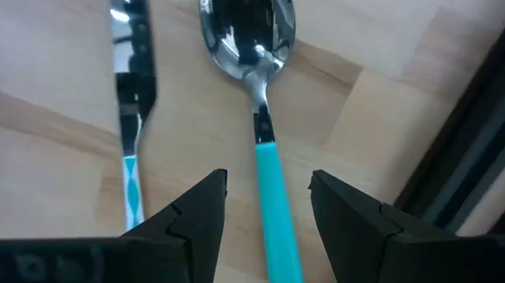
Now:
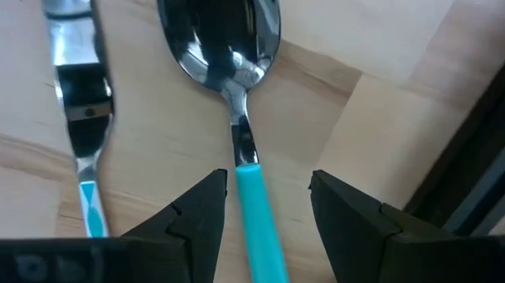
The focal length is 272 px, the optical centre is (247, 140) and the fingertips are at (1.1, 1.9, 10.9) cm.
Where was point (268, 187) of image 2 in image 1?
[283, 167]
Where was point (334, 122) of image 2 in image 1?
[339, 110]
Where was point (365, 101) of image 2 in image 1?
[365, 93]
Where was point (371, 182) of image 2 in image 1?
[372, 169]
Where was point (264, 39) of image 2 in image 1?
[281, 29]
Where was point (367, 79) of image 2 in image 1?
[367, 73]
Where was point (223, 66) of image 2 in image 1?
[247, 57]
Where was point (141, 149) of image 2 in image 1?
[176, 130]
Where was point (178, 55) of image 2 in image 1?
[211, 49]
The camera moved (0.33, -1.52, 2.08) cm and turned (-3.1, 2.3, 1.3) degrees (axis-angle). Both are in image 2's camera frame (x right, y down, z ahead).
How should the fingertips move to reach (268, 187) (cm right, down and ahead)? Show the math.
Same point in image 1: (283, 167)
Lens distortion: small
With the camera's turn undone = (283, 167) rotated by (3.1, -2.3, -1.3) degrees = (272, 151)
Parallax in y = 151 - 187 = -36 px
Pixels from centre = 151 - 140 = 11 px
Depth = (focal length * move down - pixels from centre * move ahead) / parallax = (272 * (-1.52) - 11 * 2.08) / (-36) = (-413.44 - 22.88) / (-36) = -436.32 / (-36) = 12.1 cm
Right of the camera = (x - centre x) * depth / focal length = (268 - 247) * 12.1 / 272 = 0.9 cm
Down from the camera = (y - centre y) * depth / focal length = (187 - 140) * 12.1 / 272 = 2.1 cm
From the fingertips = (right, down, depth) - fingertips = (0.9, 2.1, 12.1) - (1.1, 1.9, 10.9) = (-0.2, 0.2, 1.2) cm
Would closing now pinch that exact spot? maybe
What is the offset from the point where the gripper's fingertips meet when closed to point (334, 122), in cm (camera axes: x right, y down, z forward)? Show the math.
Same point in image 1: (339, 110)
Lens distortion: small
With the camera's turn undone = (339, 110) rotated by (3.1, -2.3, -1.3) degrees = (327, 94)
Parallax in y = 94 - 122 = -28 px
Pixels from centre = 94 - 140 = -46 px
Depth = (focal length * move down - pixels from centre * move ahead) / parallax = (272 * (-1.52) - (-46) * 2.08) / (-28) = (-413.44 - (-95.68)) / (-28) = -317.76 / (-28) = 11.3 cm
Right of the camera = (x - centre x) * depth / focal length = (334 - 247) * 11.3 / 272 = 3.6 cm
Down from the camera = (y - centre y) * depth / focal length = (122 - 140) * 11.3 / 272 = -0.7 cm
From the fingertips = (right, down, depth) - fingertips = (3.6, -0.7, 11.3) - (1.1, 1.9, 10.9) = (2.5, -2.6, 0.4) cm
Would closing now pinch that exact spot? no
